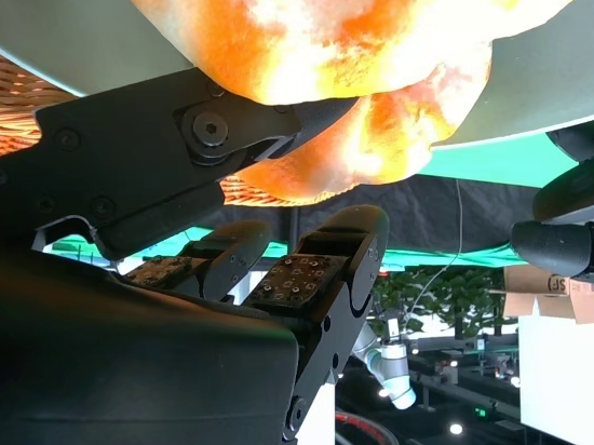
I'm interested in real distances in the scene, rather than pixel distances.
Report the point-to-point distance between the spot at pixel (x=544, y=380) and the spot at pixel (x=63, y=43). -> ~2.988 m
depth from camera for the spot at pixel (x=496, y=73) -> ~0.170 m
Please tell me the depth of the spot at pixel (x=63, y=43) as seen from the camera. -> ~0.124 m
